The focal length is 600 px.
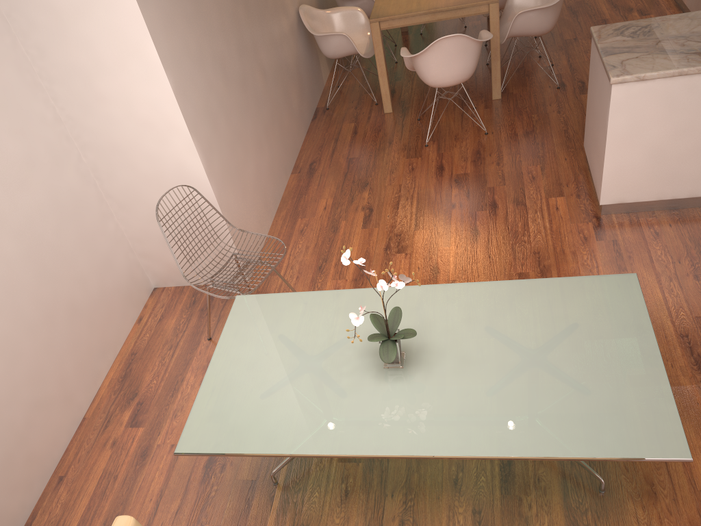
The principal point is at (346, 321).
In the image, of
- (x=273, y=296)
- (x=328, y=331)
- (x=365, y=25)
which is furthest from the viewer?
(x=365, y=25)

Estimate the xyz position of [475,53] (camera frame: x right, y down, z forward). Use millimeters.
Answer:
(948, -1966, 4425)

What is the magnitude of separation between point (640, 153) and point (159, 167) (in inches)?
109

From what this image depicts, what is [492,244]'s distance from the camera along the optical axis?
3831 mm

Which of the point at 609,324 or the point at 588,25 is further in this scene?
the point at 588,25

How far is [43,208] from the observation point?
126 inches

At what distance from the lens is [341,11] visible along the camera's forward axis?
5.60m

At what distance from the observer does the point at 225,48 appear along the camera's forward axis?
151 inches

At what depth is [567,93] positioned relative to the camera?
16.6 feet

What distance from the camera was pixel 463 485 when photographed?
2.67m

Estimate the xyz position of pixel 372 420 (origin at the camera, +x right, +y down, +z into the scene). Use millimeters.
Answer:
(102, 378, 2322)

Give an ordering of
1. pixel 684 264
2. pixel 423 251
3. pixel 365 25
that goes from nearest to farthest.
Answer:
1. pixel 684 264
2. pixel 423 251
3. pixel 365 25

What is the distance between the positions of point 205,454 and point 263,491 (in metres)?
0.58

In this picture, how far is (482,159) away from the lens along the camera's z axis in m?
4.57

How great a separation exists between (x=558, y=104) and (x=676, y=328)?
2.62 meters

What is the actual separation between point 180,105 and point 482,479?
245 cm

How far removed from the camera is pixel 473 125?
498cm

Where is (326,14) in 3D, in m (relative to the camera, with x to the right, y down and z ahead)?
(-0.18, -2.85, 5.60)

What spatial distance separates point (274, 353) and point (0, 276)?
1.41 m

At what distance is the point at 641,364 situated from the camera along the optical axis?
226 cm

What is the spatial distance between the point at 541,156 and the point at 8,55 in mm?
3438

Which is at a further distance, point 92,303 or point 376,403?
point 92,303

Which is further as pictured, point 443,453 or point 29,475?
point 29,475
